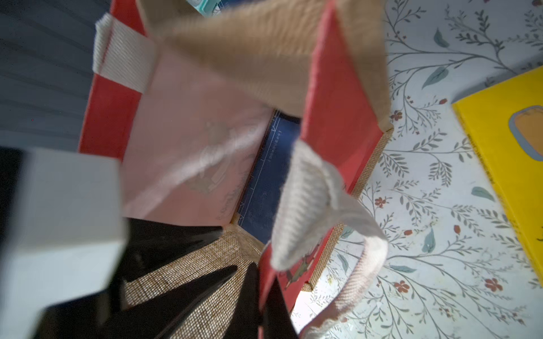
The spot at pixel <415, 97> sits 25.5 centimeters from the camera.
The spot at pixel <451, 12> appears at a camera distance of 24.2 centimeters.
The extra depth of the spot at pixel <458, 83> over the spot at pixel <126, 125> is 8.2 centimeters.
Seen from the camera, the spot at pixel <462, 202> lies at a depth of 23.4 centimeters.
